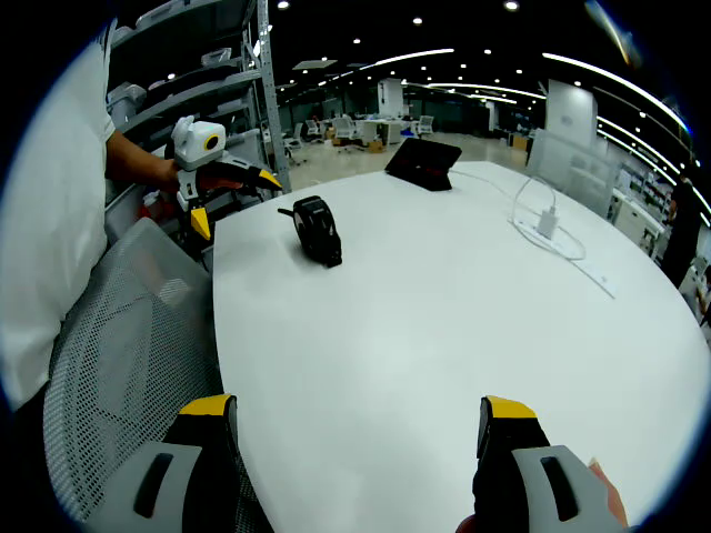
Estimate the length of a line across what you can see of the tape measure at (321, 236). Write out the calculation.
True size ~ 10.9 cm
Endpoints: (299, 201), (339, 264)
Apparent size = sqrt((339 - 299)**2 + (264 - 201)**2) = 75 px
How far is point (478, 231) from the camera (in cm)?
38.7
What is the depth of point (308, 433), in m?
0.168
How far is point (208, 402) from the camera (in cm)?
8.7
